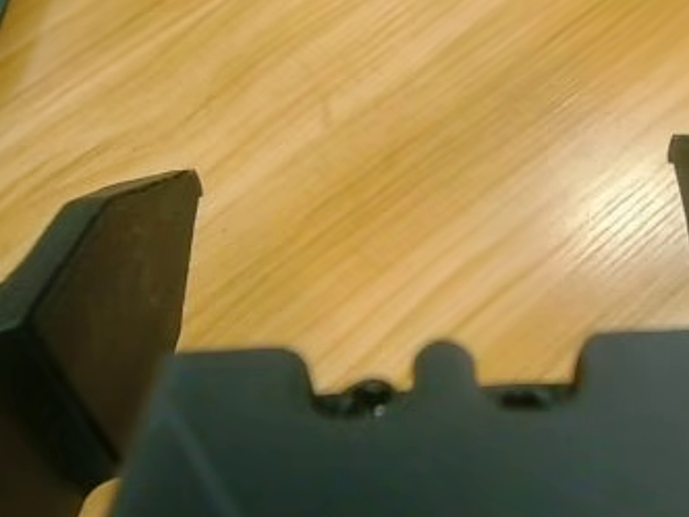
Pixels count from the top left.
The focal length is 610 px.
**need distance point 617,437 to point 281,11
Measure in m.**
About 0.310 m

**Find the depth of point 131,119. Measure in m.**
About 0.318 m

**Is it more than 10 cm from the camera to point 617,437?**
No

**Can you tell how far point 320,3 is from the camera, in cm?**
About 31.6 cm

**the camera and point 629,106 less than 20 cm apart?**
No

